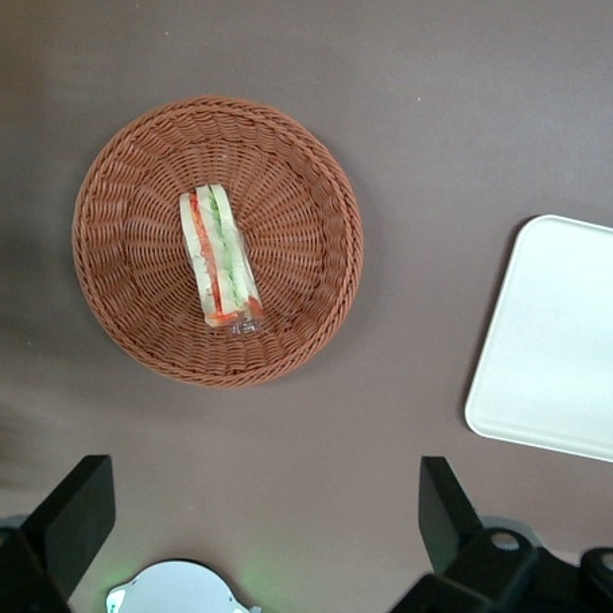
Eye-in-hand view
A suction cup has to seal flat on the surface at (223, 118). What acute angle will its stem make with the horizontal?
about 33 deg

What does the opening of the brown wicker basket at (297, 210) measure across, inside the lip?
about 27.4 centimeters

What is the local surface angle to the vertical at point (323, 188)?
about 29 deg

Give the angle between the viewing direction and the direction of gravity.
about 14 deg

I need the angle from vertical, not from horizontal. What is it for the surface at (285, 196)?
about 86 deg

